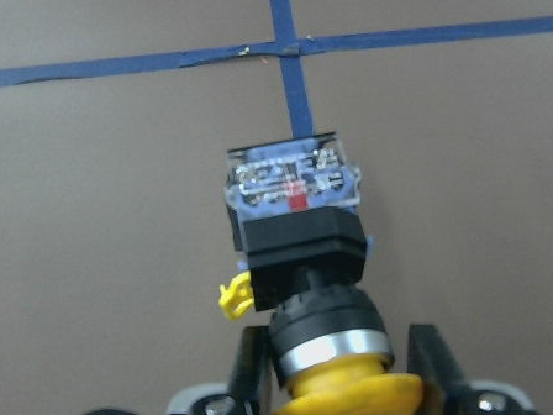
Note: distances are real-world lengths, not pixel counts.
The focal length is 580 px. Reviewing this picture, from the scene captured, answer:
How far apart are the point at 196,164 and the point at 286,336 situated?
0.119m

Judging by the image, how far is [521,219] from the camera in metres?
0.231

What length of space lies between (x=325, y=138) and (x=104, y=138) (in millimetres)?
115

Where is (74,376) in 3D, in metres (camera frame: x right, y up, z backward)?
(-0.070, -0.059, -0.202)

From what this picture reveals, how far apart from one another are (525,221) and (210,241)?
0.127 meters

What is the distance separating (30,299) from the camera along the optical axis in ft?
0.704

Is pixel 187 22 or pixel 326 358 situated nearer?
pixel 326 358

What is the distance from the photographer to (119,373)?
20.3cm

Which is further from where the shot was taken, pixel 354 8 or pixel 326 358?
pixel 354 8

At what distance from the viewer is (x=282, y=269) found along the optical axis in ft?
0.488

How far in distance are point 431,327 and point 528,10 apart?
0.204m

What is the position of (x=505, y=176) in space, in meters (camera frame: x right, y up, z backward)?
(0.096, 0.013, -0.240)

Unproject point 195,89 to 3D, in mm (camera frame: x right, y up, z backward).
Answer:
(-36, 52, -259)

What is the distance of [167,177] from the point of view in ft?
0.783

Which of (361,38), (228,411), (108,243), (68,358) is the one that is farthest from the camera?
(361,38)

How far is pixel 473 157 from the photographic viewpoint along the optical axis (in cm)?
24.4

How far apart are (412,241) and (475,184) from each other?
1.54 inches

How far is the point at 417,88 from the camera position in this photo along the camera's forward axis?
0.857ft

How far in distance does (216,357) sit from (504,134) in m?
0.155

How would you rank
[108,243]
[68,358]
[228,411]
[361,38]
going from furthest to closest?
[361,38] → [108,243] → [68,358] → [228,411]

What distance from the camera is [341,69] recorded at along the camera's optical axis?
0.266m

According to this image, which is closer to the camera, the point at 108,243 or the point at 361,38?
the point at 108,243

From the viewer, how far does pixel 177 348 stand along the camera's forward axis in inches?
8.13
